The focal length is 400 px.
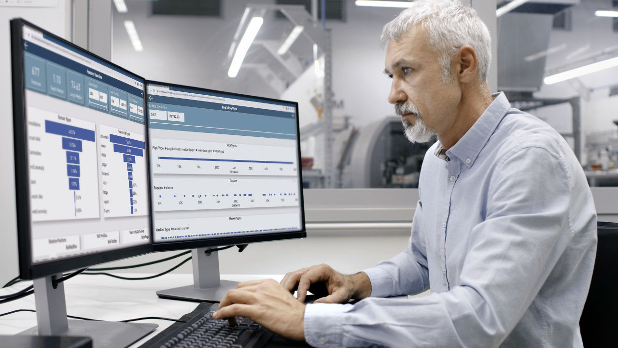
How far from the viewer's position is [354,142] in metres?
1.92

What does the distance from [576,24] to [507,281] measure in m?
2.08

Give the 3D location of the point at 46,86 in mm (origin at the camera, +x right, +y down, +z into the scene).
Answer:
(-404, -134, 616)

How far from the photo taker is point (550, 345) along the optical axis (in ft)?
2.41

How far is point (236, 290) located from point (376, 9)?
1.62 m

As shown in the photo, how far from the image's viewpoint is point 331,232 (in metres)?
1.61

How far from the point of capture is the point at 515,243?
0.64 metres

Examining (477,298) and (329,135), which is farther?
(329,135)

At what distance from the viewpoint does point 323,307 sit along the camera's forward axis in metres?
0.64

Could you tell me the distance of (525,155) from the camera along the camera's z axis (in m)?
0.72

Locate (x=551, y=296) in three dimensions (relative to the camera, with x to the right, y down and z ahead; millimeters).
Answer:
(452, 229, 750)

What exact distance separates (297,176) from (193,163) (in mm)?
303

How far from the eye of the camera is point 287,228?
1.12m

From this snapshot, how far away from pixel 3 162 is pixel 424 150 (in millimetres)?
1666

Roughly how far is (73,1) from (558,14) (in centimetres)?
224

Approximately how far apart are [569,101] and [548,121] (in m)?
0.19

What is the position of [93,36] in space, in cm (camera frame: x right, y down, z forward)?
(-86, -55, 160)

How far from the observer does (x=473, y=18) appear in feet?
3.10

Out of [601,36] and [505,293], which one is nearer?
[505,293]

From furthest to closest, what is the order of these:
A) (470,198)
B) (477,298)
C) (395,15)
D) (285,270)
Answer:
(395,15), (285,270), (470,198), (477,298)

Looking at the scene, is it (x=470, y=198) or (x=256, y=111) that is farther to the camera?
(x=256, y=111)

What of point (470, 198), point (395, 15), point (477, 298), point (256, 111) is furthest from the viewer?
point (395, 15)

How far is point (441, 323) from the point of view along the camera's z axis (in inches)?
23.7
